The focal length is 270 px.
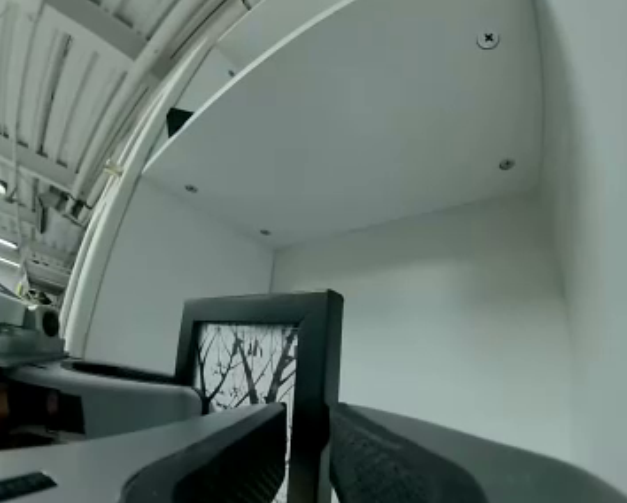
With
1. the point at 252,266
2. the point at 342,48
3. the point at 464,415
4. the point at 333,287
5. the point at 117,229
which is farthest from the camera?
the point at 252,266

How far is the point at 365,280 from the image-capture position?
13.58 inches

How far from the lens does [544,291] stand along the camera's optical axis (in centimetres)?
21.6

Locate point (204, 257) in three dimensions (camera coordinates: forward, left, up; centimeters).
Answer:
(35.4, 15.0, -0.7)

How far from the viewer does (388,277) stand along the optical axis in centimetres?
32.8

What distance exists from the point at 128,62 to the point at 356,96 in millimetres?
1729

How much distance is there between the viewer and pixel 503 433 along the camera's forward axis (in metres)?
0.191

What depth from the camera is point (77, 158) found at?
219.1 cm

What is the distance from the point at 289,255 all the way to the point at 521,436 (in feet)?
1.281

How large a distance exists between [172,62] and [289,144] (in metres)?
1.772

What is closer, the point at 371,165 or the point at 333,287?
the point at 371,165

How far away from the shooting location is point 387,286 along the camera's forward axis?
324 millimetres

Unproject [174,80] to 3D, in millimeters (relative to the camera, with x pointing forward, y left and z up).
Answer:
(384, 231, 293)

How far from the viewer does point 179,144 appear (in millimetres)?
248

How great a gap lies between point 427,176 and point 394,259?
11.2 cm

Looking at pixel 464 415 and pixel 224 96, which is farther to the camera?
pixel 464 415

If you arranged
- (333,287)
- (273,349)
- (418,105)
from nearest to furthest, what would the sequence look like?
(273,349) → (418,105) → (333,287)

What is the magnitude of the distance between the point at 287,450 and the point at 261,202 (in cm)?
28.8

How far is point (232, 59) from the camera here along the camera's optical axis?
0.458 m

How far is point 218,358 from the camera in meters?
0.132

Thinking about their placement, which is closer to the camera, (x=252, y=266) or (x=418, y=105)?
(x=418, y=105)

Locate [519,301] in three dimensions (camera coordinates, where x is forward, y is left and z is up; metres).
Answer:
(0.229, -0.208, -0.047)

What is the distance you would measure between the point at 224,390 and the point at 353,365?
0.724ft
